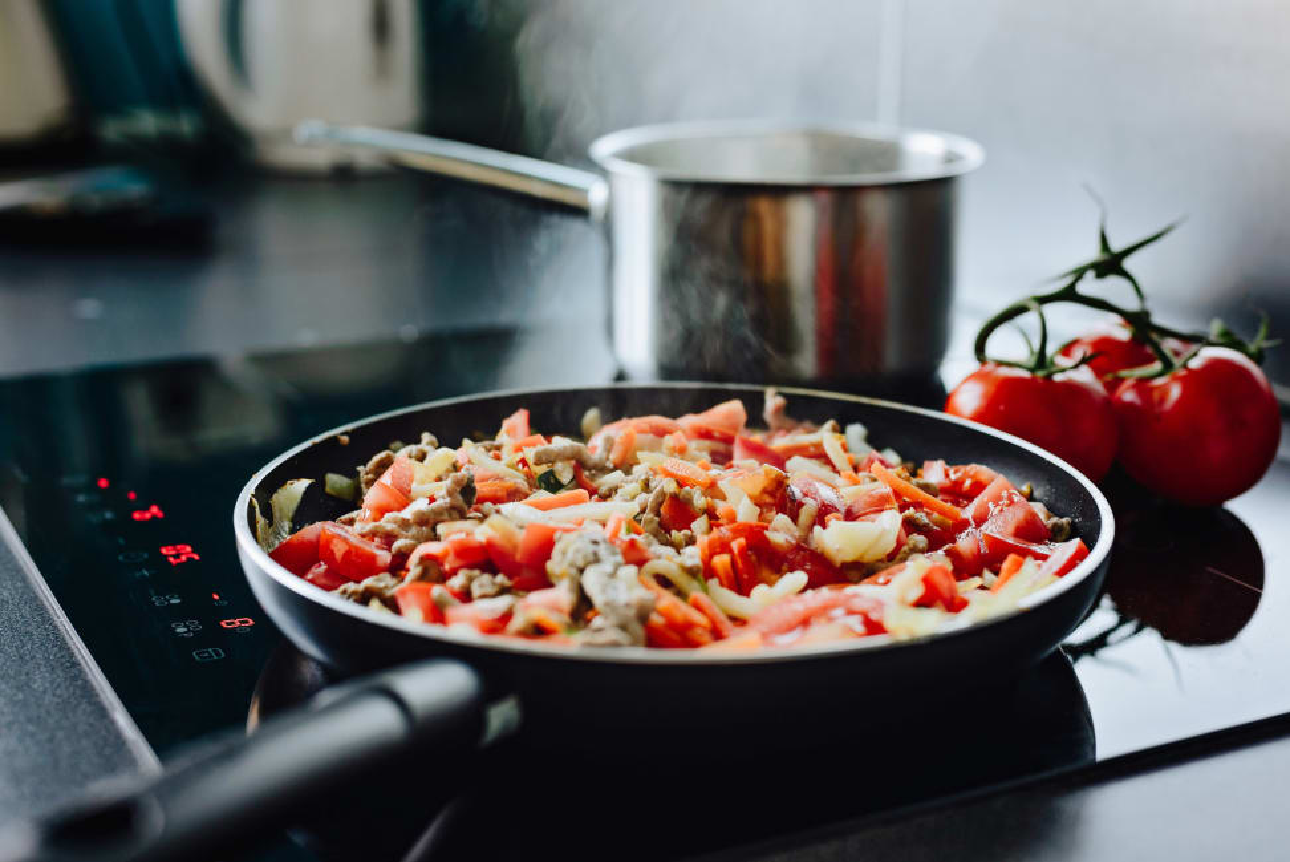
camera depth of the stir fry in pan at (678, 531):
24.6 in.
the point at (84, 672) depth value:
23.5 in.
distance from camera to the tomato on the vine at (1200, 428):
28.5 in.
